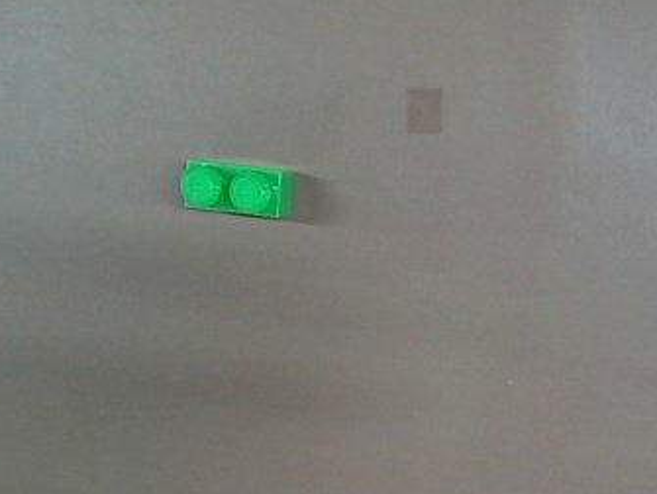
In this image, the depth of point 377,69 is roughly fifty-three centimetres.
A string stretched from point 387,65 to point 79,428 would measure thirty-five centimetres.
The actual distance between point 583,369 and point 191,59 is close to thirty-five centimetres.
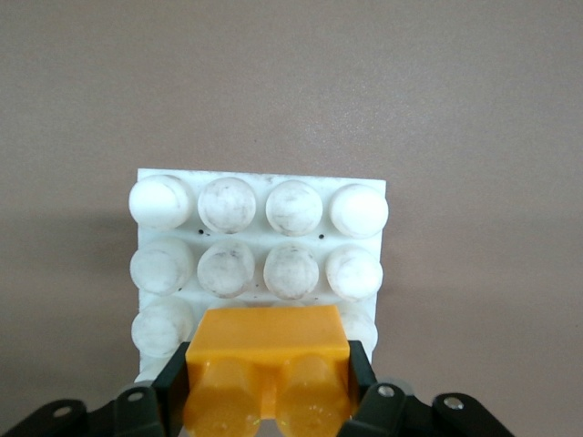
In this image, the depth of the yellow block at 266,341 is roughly fourteen centimetres.
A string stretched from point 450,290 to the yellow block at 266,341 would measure twelve centimetres.
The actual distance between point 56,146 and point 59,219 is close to four centimetres.
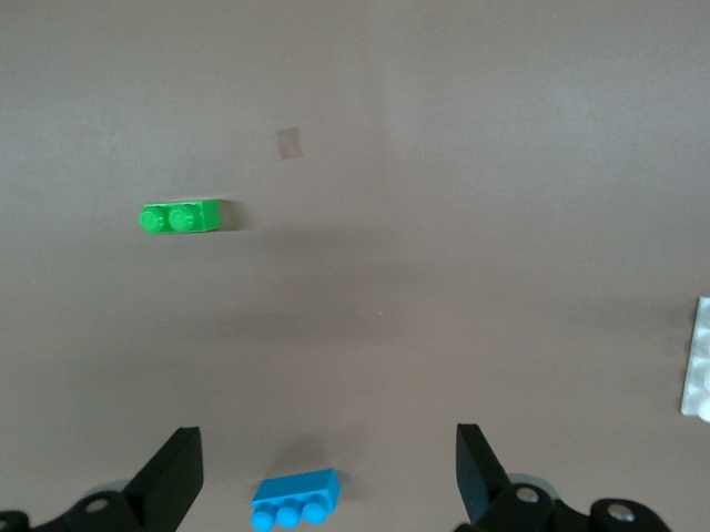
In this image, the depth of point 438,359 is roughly forty-seven centimetres.
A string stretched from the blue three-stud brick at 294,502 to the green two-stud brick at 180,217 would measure thirty-four centimetres.
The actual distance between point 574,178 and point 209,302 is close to forty-one centimetres.
